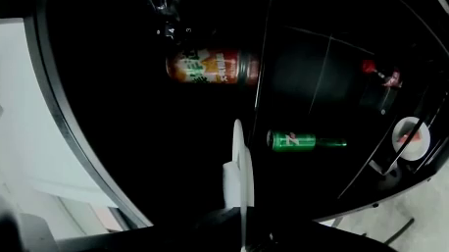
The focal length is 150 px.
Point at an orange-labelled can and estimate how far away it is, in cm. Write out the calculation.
Location: (208, 68)
Endpoints: (211, 84), (212, 49)
Span in pixels = √((212 - 211)² + (84 - 49)²) = 35 px
Real span ≈ 5.1 cm
Depth = focal length · real span / span in pixels = 150 · 5.1 / 35 = 21.9 cm
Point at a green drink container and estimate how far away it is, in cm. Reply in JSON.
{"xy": [300, 140], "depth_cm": 33.7}
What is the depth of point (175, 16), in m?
0.091
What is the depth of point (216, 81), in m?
0.224
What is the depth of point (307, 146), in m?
0.344
